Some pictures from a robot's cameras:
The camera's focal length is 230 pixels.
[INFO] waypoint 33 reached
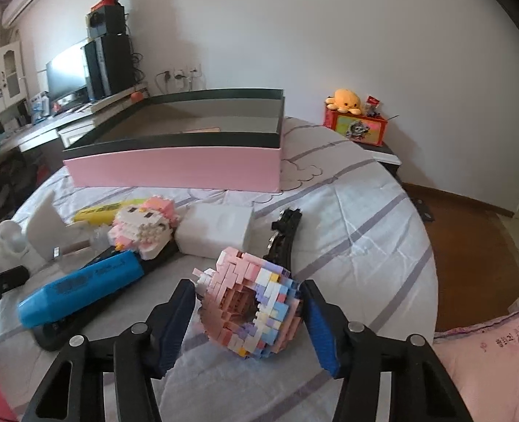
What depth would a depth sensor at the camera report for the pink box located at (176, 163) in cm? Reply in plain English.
The camera's distance to the pink box located at (176, 163) comes out to 20.4 cm.
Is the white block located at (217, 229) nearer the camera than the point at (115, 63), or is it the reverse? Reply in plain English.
Of the point at (115, 63) and the white block located at (217, 229), the one nearer the lens is the white block located at (217, 229).
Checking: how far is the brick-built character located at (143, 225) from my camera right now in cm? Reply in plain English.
The camera's distance to the brick-built character located at (143, 225) comes out to 13.0 cm.
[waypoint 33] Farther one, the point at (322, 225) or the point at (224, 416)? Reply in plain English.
Between the point at (224, 416) and the point at (322, 225), the one that lies farther from the camera is the point at (322, 225).
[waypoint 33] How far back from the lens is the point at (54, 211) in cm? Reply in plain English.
The picture puts the point at (54, 211) at a depth of 13.9 cm.
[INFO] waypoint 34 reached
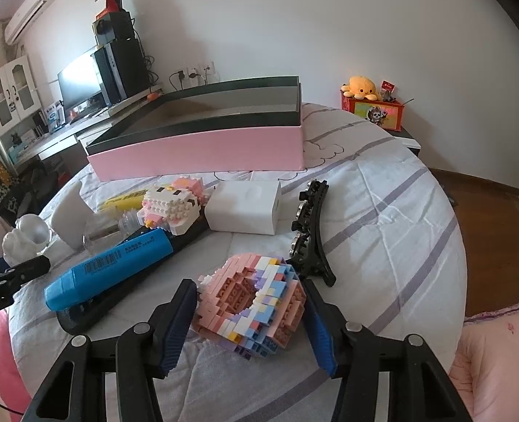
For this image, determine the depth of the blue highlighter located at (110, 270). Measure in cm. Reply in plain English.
The picture puts the blue highlighter located at (110, 270) at a depth of 11.4 cm.
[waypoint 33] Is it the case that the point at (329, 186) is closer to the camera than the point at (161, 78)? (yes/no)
yes
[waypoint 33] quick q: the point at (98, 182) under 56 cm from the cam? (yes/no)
yes
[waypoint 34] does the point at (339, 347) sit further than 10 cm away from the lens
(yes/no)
no
